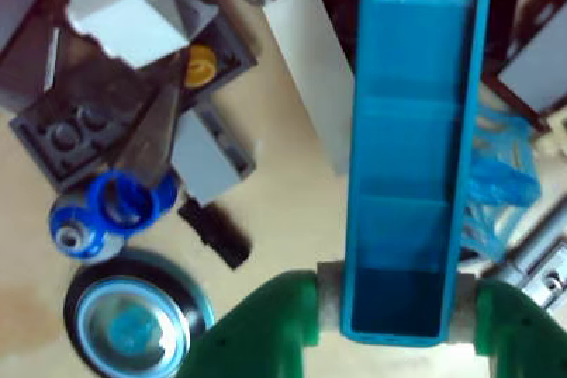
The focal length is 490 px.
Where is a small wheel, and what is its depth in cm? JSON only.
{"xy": [137, 312], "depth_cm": 21.1}
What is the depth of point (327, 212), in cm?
19.4
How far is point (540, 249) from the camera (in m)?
0.185
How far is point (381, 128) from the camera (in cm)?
10.9
